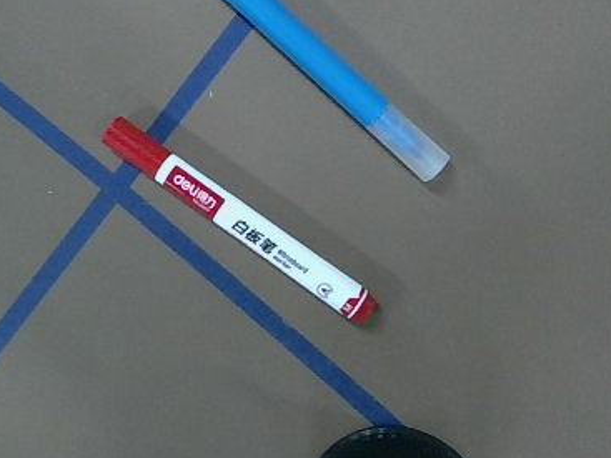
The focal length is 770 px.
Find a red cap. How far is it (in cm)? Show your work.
Position in the image: (122, 135)
Edges: (108, 127), (161, 164)
Size in the image = √((161 − 108)² + (164 − 127)²) = 65 px
Real size ≈ 3.0 cm
Distance from the camera = focal length × real size ÷ size in the image = 770 × 3.0 ÷ 65 = 35.5 cm
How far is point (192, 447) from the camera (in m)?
0.371
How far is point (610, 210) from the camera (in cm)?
32.8
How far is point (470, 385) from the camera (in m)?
0.345
